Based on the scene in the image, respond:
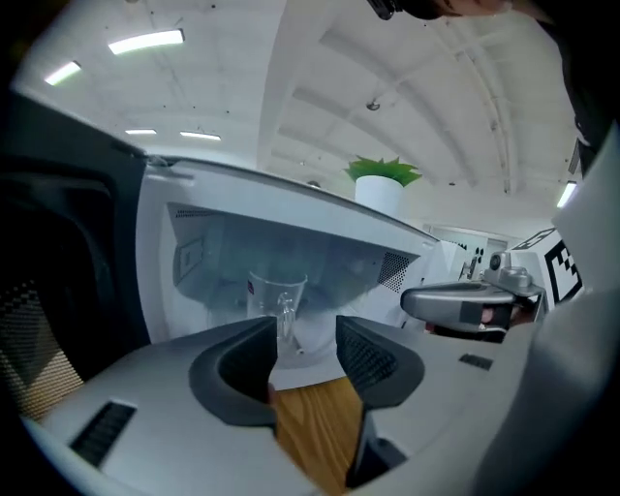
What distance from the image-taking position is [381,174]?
0.270 metres

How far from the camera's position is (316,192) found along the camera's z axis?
0.104 m

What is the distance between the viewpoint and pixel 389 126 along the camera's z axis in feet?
9.303

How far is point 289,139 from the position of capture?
418.0 centimetres

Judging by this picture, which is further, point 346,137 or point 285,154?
point 285,154

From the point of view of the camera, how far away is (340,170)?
18.611ft

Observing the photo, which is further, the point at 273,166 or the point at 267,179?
the point at 273,166

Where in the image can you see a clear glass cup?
(276, 303)

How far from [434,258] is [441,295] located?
0.117 meters

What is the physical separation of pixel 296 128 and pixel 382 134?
244.6cm

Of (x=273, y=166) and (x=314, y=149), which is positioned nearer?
(x=314, y=149)

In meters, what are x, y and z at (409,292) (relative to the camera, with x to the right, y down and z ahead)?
(0.101, 0.046, 0.130)

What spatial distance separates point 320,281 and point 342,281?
108 mm

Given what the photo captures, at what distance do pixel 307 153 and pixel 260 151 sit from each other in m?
2.864

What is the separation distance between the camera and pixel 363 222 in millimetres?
127

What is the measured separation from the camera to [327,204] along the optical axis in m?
0.111

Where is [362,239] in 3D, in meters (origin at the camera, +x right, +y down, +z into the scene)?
(0.049, -0.007, 0.133)

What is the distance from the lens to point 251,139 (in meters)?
4.092
